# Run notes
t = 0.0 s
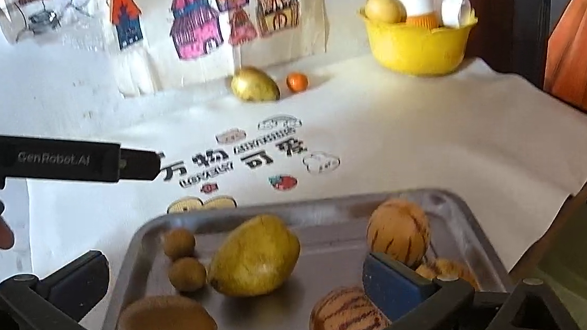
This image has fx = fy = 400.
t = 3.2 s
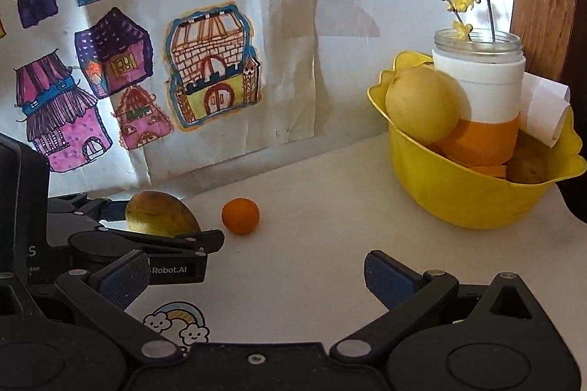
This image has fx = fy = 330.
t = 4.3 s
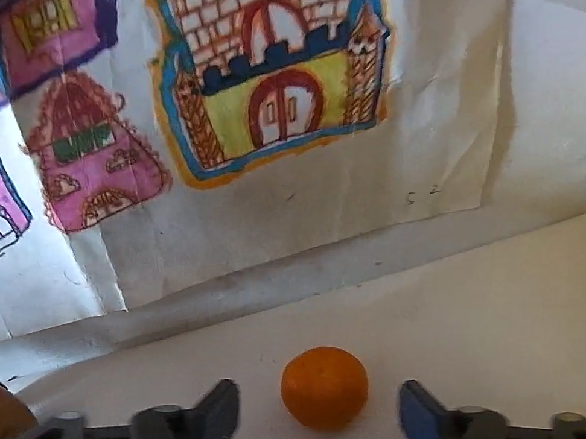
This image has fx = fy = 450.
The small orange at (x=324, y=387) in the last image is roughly 3.4 cm across.
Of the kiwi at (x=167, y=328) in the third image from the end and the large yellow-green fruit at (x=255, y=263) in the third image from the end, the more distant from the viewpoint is the large yellow-green fruit.
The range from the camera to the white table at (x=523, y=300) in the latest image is 20.3 cm.
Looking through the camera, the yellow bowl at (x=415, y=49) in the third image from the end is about 54.3 cm away.
